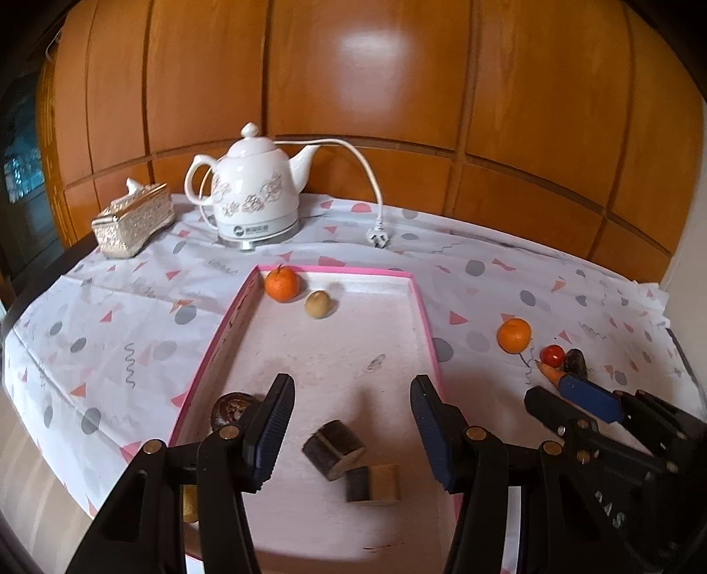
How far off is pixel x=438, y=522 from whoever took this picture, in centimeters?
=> Approximately 13.3 centimeters
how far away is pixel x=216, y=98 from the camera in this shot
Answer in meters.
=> Approximately 0.398 meters
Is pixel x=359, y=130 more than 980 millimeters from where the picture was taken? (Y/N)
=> N
